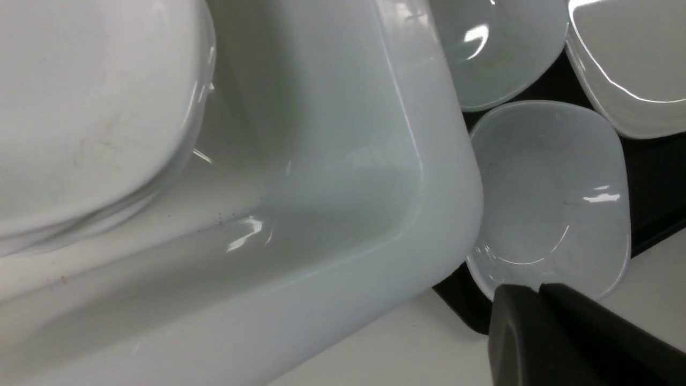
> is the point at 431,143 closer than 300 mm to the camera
Yes.
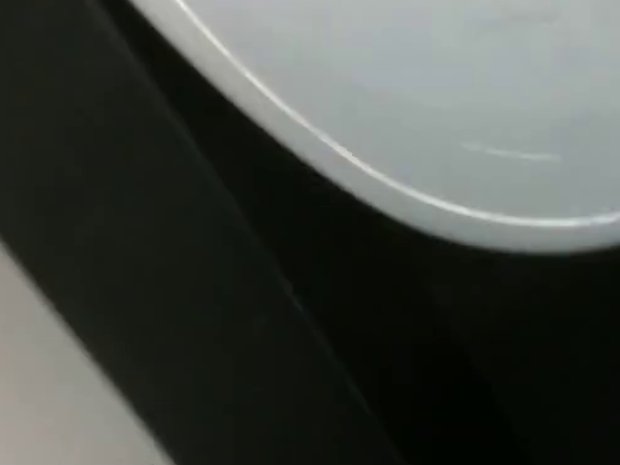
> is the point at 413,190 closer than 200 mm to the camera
Yes.
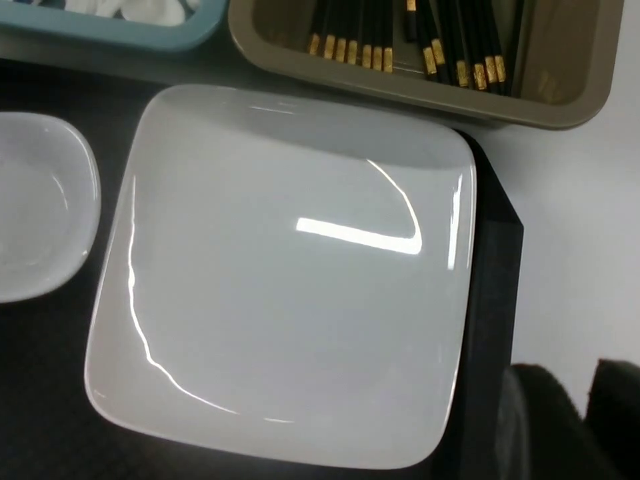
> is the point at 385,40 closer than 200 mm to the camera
No.
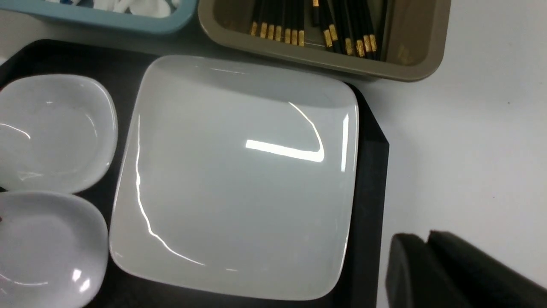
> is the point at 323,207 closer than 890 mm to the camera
Yes.
